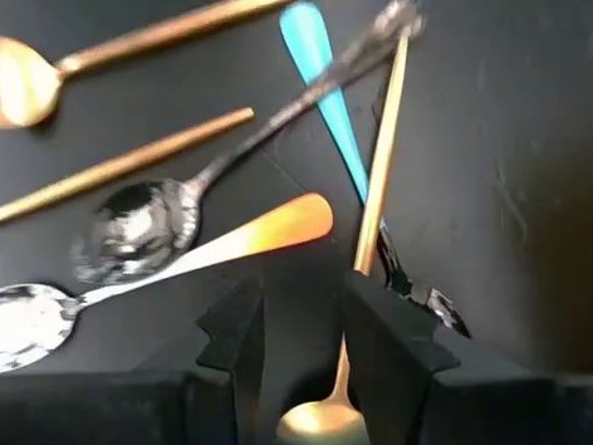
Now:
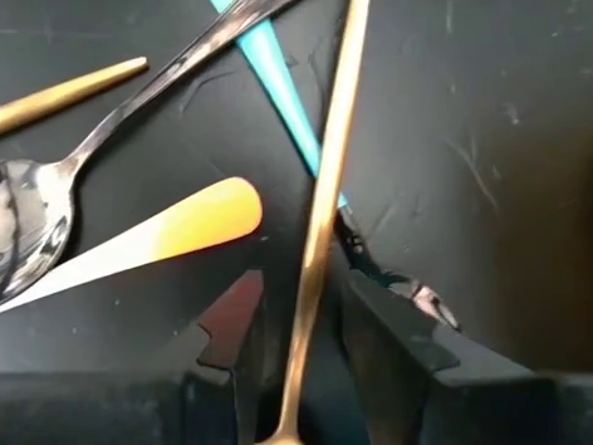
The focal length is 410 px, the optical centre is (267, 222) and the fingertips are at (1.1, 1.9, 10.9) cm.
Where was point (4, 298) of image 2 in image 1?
[153, 272]
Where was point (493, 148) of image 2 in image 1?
[518, 175]
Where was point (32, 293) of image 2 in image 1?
[169, 271]
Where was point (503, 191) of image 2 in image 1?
[527, 209]
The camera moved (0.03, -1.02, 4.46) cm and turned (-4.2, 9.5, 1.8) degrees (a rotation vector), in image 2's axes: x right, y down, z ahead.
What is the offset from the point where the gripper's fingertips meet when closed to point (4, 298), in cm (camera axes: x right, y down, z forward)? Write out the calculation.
In image 1: (153, 272)
Lens distortion: small
With the camera's turn undone = (153, 272) rotated by (4.2, -9.5, -1.8) degrees = (78, 249)
Disparity in x = 78 − 4 = 74 px
Pixels from centre = 78 − 267 = -189 px
Depth = (focal length × move right − pixels from centre × move ahead) ÷ disparity = (410 × 0.03 − (-189) × 4.46) ÷ 74 = (12.3 − (-842.94)) ÷ 74 = 855.24 ÷ 74 = 11.6 cm
Right of the camera = (x − centre x) × depth ÷ focal length = (4 − 267) × 11.6 ÷ 410 = -7.4 cm
Down from the camera = (y − centre y) × depth ÷ focal length = (298 − 222) × 11.6 ÷ 410 = 2.2 cm
From the fingertips = (right, down, depth) − fingertips = (-7.4, 2.2, 11.6) − (1.1, 1.9, 10.9) = (-8.5, 0.3, 0.7) cm
Between the fingers? no
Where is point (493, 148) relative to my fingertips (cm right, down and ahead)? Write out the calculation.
In image 1: (518, 175)
Lens distortion: small
With the camera's turn undone = (518, 175) rotated by (4.2, -9.5, -1.8) degrees = (433, 143)
Disparity in x = 433 − 493 = -60 px
Pixels from centre = 433 − 267 = 166 px
Depth = (focal length × move right − pixels from centre × move ahead) ÷ disparity = (410 × 0.03 − 166 × 4.46) ÷ (-60) = (12.3 − 740.36) ÷ (-60) = -728.06 ÷ (-60) = 12.1 cm
Right of the camera = (x − centre x) × depth ÷ focal length = (493 − 267) × 12.1 ÷ 410 = 6.7 cm
Down from the camera = (y − centre y) × depth ÷ focal length = (148 − 222) × 12.1 ÷ 410 = -2.2 cm
From the fingertips = (right, down, depth) − fingertips = (6.7, -2.2, 12.1) − (1.1, 1.9, 10.9) = (5.6, -4.1, 1.2) cm
Between the fingers? no
